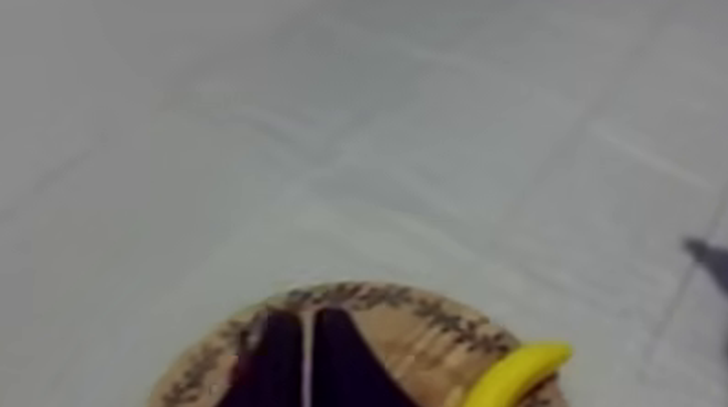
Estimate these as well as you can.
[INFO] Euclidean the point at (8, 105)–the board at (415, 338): 0.440 meters
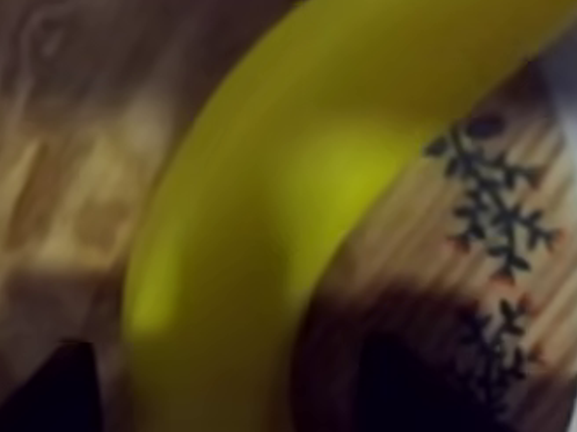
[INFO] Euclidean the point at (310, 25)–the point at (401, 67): 0.017 meters
